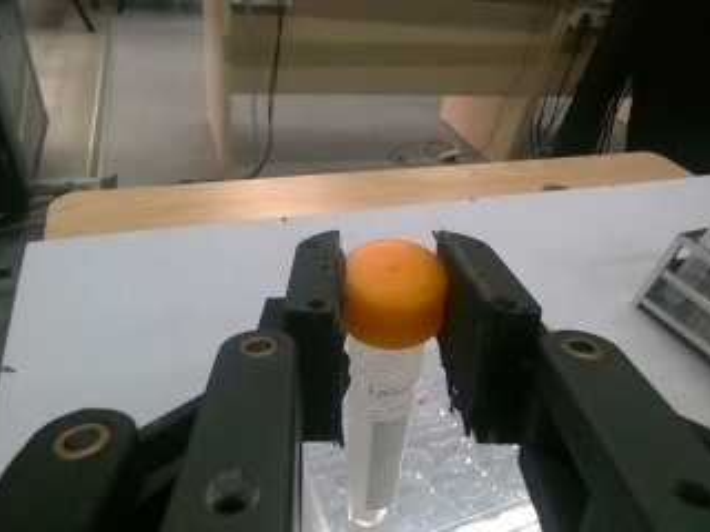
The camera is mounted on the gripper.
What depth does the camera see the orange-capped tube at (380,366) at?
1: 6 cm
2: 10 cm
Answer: 2: 10 cm
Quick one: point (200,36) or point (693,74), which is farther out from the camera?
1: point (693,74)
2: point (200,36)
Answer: 2: point (200,36)
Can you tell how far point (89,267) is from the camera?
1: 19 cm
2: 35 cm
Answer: 2: 35 cm
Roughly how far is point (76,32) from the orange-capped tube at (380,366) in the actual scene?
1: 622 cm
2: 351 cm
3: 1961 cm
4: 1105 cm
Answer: 2: 351 cm
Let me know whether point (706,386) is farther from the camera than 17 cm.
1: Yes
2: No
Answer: 1: Yes
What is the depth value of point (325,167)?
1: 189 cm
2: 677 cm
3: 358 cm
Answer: 1: 189 cm
